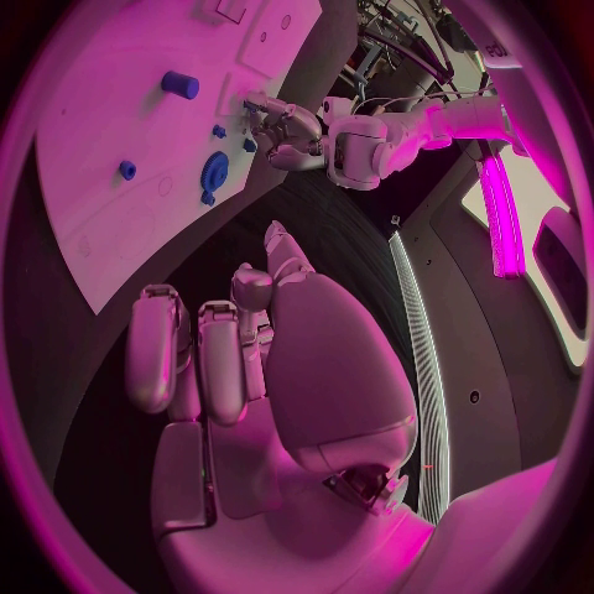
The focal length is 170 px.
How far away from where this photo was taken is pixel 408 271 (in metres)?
2.003

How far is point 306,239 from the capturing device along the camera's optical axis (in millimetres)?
1225

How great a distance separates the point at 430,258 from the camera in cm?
173.7

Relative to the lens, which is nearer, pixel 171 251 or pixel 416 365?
pixel 171 251

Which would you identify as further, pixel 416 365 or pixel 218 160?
pixel 416 365

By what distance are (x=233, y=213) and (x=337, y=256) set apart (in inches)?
42.56

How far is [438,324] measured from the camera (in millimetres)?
1257

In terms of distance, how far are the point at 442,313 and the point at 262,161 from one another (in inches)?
73.14

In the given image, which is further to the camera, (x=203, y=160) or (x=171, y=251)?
(x=171, y=251)

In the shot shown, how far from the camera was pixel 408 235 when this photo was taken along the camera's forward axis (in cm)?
237.9

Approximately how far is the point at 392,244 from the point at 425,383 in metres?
2.185

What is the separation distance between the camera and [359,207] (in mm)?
2664

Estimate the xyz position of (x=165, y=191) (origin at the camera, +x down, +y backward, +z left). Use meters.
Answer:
(-0.114, -0.168, 0.170)

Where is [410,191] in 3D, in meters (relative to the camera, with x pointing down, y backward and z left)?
(-1.593, -2.432, -2.211)

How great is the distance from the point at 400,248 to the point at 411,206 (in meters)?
0.838

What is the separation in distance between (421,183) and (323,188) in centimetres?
211.3

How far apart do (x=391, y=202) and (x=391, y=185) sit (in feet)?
0.855

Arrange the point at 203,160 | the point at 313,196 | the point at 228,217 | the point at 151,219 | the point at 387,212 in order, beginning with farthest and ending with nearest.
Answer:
the point at 387,212
the point at 313,196
the point at 228,217
the point at 203,160
the point at 151,219

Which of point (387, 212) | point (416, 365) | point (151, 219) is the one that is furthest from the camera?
point (387, 212)

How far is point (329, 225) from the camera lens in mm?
1583

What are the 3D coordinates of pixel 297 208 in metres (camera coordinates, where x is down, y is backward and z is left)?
(-0.614, -1.368, -0.047)

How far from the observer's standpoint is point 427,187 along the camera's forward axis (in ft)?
7.618

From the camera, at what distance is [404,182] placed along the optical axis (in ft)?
7.878
